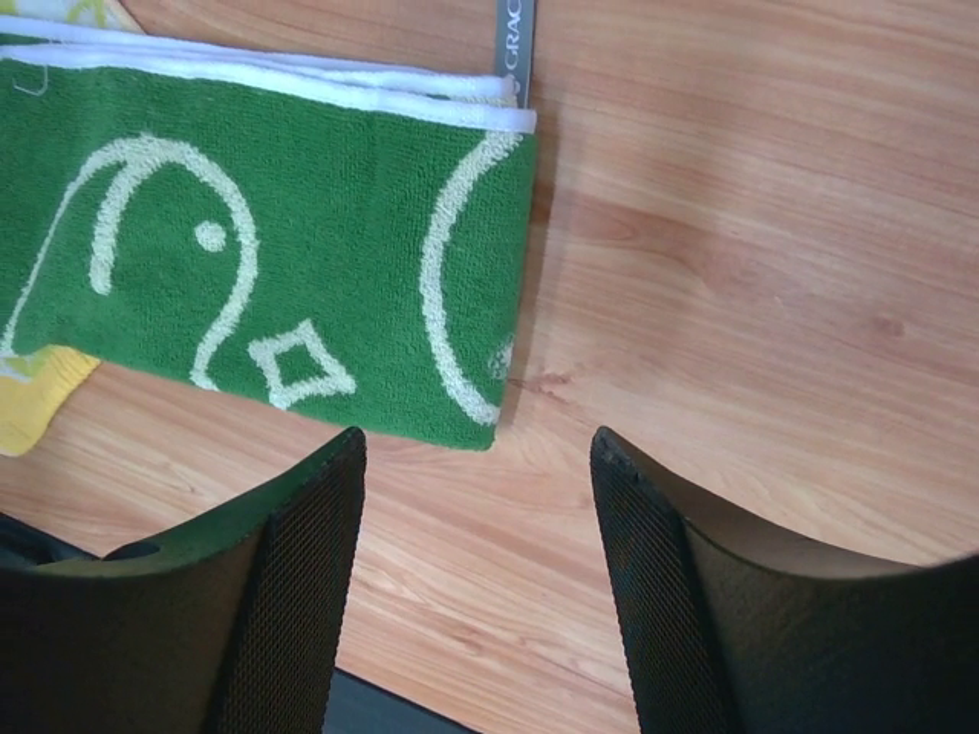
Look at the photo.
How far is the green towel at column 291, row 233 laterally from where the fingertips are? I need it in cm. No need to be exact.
Left by 7 centimeters
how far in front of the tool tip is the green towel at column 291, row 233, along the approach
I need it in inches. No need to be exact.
4 inches
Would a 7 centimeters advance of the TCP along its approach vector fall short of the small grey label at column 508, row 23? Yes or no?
Yes
